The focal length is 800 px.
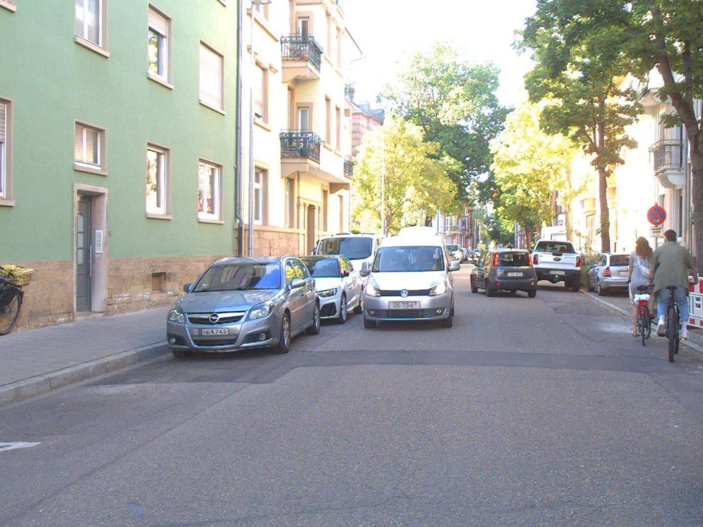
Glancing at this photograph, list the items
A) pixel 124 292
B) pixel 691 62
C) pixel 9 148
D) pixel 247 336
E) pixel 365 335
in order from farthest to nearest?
pixel 691 62 → pixel 124 292 → pixel 365 335 → pixel 9 148 → pixel 247 336

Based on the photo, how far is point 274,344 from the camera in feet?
38.0

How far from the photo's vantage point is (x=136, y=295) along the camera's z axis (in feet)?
57.3

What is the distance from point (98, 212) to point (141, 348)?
472 cm

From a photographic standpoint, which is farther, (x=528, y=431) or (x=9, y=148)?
(x=9, y=148)

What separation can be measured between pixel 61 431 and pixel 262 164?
2001 cm

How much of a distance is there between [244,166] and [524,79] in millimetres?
14963

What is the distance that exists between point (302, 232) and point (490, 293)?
9.29 meters

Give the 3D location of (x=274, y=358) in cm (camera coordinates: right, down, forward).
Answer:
(-111, 130, 1161)

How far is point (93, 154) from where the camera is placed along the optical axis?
53.2 ft

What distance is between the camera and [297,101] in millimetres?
31084

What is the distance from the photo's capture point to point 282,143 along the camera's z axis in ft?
95.7

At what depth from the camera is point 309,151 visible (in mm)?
29103

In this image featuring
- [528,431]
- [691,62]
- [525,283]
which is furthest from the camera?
[525,283]

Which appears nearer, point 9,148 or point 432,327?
point 9,148

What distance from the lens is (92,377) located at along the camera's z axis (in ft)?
34.5

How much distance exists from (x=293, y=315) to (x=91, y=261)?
561cm

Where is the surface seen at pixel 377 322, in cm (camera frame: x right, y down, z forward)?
(53, 113, 1608)

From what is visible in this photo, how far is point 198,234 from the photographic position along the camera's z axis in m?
21.2

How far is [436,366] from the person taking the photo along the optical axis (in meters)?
10.3

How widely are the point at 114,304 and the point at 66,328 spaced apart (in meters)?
2.44

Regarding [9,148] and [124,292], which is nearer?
[9,148]

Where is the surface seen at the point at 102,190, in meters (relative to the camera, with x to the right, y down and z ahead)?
(-4.89, -1.37, 15.94)
